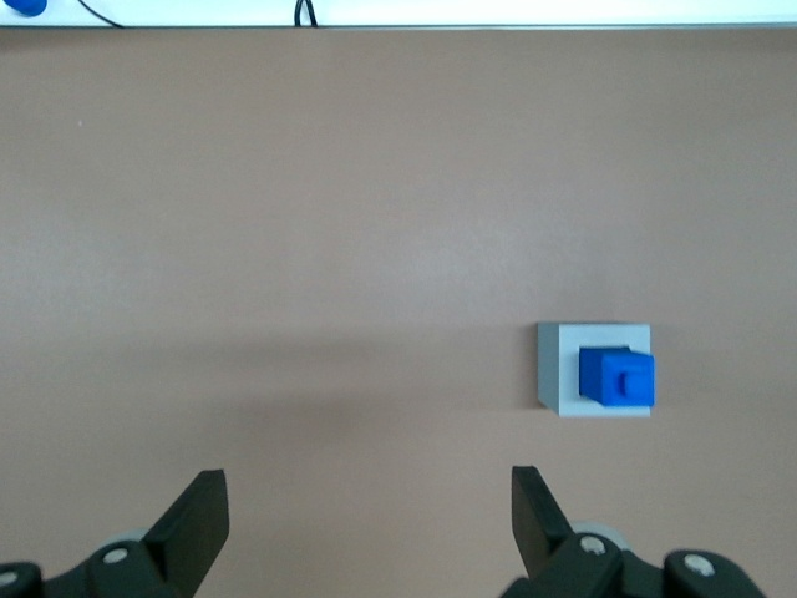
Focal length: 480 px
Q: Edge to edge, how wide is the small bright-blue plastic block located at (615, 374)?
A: Approx. 6.7 cm
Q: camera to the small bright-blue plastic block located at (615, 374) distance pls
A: Approx. 41.8 cm
